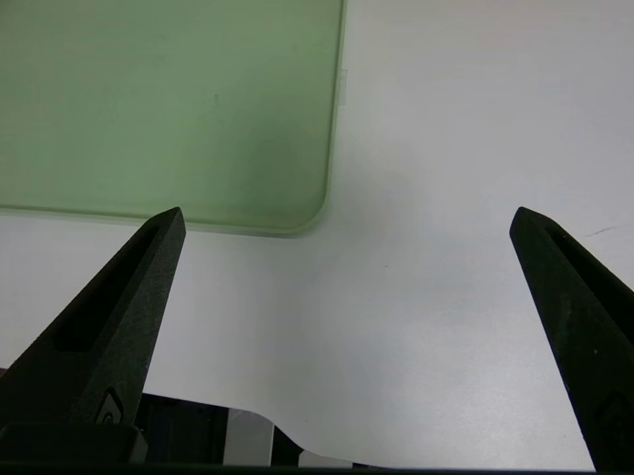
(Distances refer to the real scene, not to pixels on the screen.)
Now find how far the point at (9, 358) is from the point at (53, 55). A rough figure will do. Use a full sentence.
Answer: The actual distance between the point at (53, 55) and the point at (9, 358) is close to 289 mm.
Figure out whether the point at (366, 154) or the point at (53, 55) is nearer the camera. Use a full sentence.
Answer: When the point at (53, 55) and the point at (366, 154) are compared by distance to the camera, the closer is the point at (366, 154).
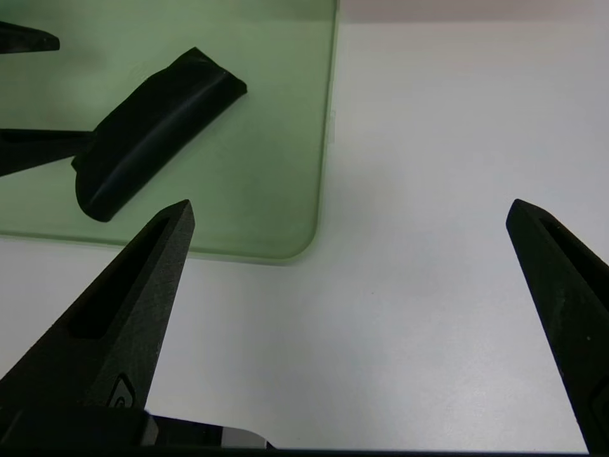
Now find how far the point at (34, 30) is from the point at (135, 92). A rough figure will do. Use a full sentence.
Answer: The actual distance between the point at (135, 92) and the point at (34, 30) is close to 86 mm.
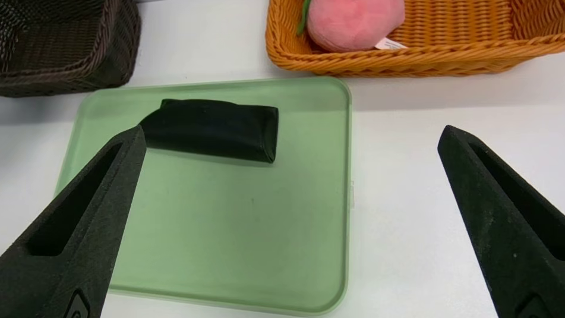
Now find how far the point at (321, 230) is from the point at (236, 117). A rough figure will do. Use a full sentence.
Answer: The actual distance between the point at (236, 117) and the point at (321, 230) is close to 159 mm.
